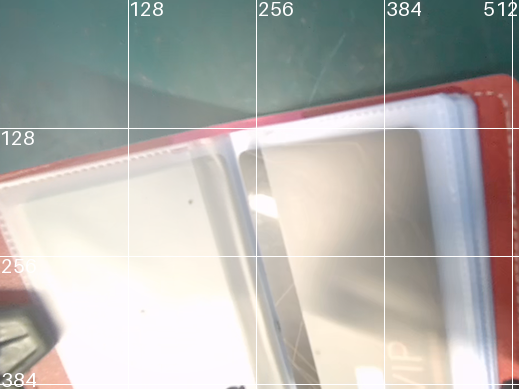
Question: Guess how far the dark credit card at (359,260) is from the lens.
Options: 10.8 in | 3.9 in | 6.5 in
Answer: 3.9 in

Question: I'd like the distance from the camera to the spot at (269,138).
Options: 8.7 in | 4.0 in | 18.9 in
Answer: 4.0 in

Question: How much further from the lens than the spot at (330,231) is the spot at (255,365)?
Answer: 0.8 in

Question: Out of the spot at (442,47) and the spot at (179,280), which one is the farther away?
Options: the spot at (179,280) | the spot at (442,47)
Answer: the spot at (179,280)

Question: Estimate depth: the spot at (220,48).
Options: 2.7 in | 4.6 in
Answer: 4.6 in

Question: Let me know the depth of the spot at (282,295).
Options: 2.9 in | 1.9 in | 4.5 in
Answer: 4.5 in

